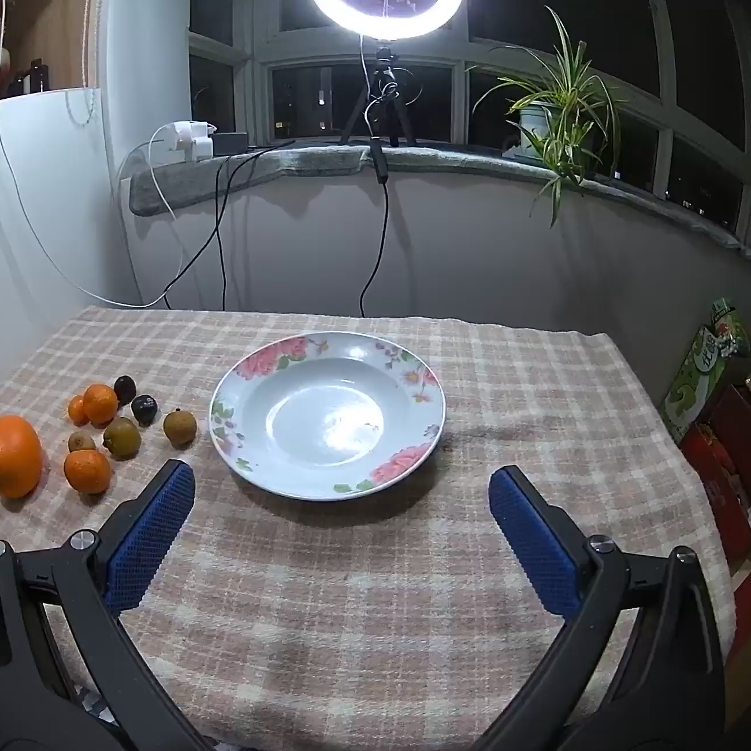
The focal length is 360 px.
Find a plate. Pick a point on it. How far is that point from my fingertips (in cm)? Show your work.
Where the fingertips would meet: pixel (342, 463), depth ≈ 12.9 cm
Plate: pixel (244, 461), depth ≈ 22.3 cm
Forward = object depth − fingertip depth = 22.3 − 12.9 = 9.4 cm
Right of the fingertips ≈ -6.4 cm
Down from the fingertips ≈ 2.7 cm
Distance = √(forward² + right² + down²) = √(9.4² + (-6.4)² + 2.7²) = 11.7 cm
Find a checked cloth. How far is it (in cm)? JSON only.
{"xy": [393, 576], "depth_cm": 18.0}
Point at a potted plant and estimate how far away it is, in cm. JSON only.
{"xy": [554, 122], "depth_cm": 31.2}
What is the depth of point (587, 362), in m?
0.34
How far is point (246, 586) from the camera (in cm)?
17.4
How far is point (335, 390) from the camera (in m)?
0.31
